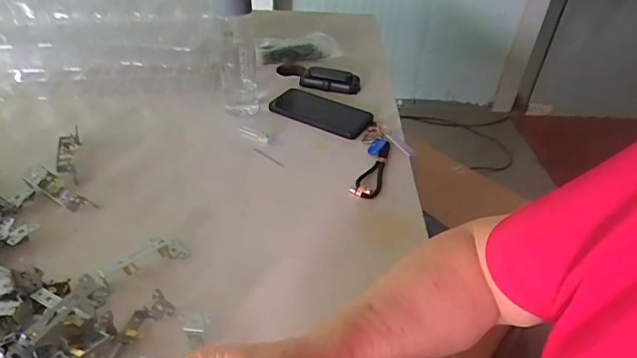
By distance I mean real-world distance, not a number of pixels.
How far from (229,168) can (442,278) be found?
0.332m

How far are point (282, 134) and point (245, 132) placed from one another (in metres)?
0.060

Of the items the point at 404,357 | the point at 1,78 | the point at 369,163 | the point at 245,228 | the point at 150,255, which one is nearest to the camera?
the point at 404,357

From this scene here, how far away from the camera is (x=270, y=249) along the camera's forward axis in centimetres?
53.8

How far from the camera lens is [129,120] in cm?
71.6

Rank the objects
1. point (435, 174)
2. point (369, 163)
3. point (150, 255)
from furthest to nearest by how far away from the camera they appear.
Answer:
point (435, 174) → point (369, 163) → point (150, 255)

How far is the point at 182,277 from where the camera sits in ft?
1.561

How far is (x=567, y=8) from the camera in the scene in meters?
1.949

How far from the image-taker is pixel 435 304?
38.3 centimetres

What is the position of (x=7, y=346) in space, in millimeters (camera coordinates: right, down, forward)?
(-260, 140, 362)

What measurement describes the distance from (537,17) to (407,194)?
1563 millimetres

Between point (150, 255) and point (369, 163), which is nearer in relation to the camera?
point (150, 255)

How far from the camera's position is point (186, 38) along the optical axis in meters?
0.725

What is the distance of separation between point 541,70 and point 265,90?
171.5 cm

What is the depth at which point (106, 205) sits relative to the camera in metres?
0.541

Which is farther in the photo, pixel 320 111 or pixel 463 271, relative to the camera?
pixel 320 111

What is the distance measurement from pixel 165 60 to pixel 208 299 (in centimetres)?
43.4

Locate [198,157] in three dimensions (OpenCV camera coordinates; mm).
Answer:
(-168, -30, 605)

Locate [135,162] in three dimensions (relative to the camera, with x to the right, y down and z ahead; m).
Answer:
(-0.253, -0.023, 0.601)

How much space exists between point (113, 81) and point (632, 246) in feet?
2.510

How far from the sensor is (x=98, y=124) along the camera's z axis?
708 mm

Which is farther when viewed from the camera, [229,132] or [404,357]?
[229,132]

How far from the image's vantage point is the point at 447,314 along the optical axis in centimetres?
38.7
